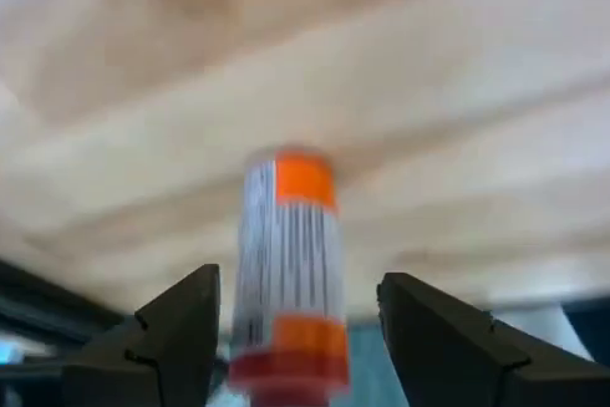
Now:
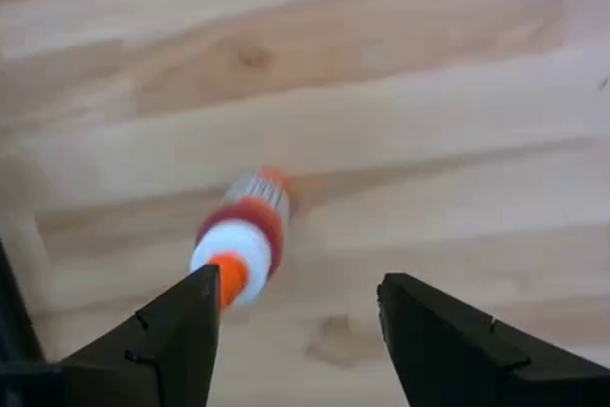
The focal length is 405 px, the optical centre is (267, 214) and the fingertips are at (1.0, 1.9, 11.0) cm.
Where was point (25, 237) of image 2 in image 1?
[25, 253]
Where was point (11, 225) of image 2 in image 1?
[7, 249]
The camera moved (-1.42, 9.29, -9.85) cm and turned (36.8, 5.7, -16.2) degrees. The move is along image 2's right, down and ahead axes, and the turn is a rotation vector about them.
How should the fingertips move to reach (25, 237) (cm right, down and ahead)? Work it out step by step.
Match in image 1: (25, 253)
Lens distortion: small
Without the rotation = (25, 253) rotated by (-36.8, -5.7, 16.2) degrees = (-157, 476)
Parallax in y = 476 - 237 = 239 px
Pixels from centre = 476 - 214 = 262 px
Depth = (focal length · move down - pixels from centre · move ahead) / parallax = (405 · 9.29 - 262 · (-9.85)) / 239 = (3762.45 - (-2580.7)) / 239 = 6343.15 / 239 = 26.5 cm
Right of the camera ≈ -16.0 cm
Down from the camera ≈ 1.5 cm
From the fingertips = (right, down, depth) - fingertips = (-16.0, 1.5, 26.5) - (1.0, 1.9, 11.0) = (-17.0, -0.4, 15.5) cm
Between the fingers? no
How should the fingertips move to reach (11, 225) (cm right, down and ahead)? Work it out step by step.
Match in image 1: (7, 249)
Lens distortion: small
Without the rotation = (7, 249) rotated by (-36.8, -5.7, 16.2) degrees = (-176, 463)
Parallax in y = 463 - 225 = 238 px
Pixels from centre = 463 - 214 = 249 px
Depth = (focal length · move down - pixels from centre · move ahead) / parallax = (405 · 9.29 - 249 · (-9.85)) / 238 = (3762.45 - (-2452.65)) / 238 = 6215.1 / 238 = 26.1 cm
Right of the camera ≈ -16.7 cm
Down from the camera ≈ 0.8 cm
From the fingertips = (right, down, depth) - fingertips = (-16.7, 0.8, 26.1) - (1.0, 1.9, 11.0) = (-17.7, -1.1, 15.1) cm
Between the fingers? no
